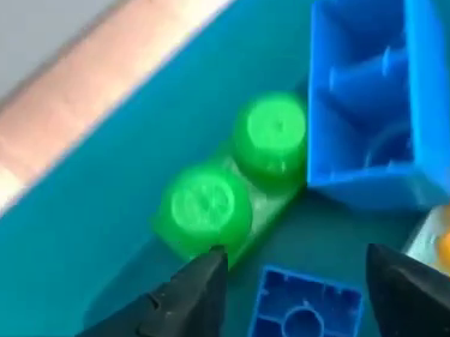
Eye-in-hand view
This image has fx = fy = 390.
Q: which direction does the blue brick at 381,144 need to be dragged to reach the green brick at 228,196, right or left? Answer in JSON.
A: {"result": "left"}
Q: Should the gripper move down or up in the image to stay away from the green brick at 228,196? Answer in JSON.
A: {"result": "down"}
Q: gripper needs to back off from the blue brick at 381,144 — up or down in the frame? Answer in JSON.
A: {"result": "down"}
